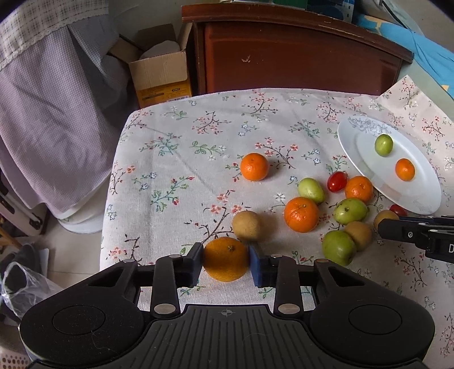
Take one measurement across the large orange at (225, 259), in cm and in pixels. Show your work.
Real size ≈ 3.2 cm
Edges: (225, 282), (227, 236)
Apparent size = sqrt((227 - 225)^2 + (282 - 236)^2) = 46 px
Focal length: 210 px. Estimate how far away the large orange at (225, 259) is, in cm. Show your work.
Depth = focal length * real size / apparent size = 210 * 3.2 / 46 = 14.6 cm
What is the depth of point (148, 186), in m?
0.220
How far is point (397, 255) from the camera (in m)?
0.167
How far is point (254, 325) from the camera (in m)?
0.053
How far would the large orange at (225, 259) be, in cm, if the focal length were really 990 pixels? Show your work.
Depth = focal length * real size / apparent size = 990 * 3.2 / 46 = 68.9 cm
